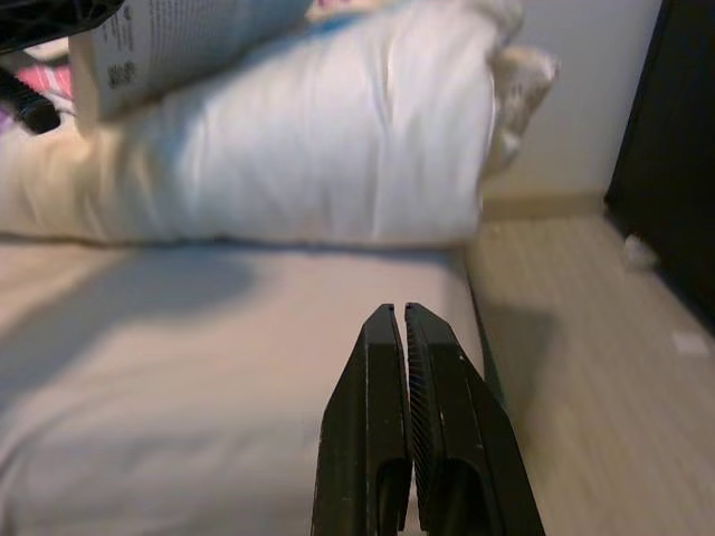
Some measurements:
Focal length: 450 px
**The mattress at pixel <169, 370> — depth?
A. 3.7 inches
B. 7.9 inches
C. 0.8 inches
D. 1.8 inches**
B

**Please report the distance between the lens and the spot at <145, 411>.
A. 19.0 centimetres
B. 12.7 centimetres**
A

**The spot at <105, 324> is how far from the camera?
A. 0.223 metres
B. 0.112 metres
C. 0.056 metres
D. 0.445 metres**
A

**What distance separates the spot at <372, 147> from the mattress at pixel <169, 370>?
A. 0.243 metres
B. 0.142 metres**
B

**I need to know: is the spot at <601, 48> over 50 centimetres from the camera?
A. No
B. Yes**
B

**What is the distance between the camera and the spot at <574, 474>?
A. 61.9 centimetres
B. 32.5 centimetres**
A

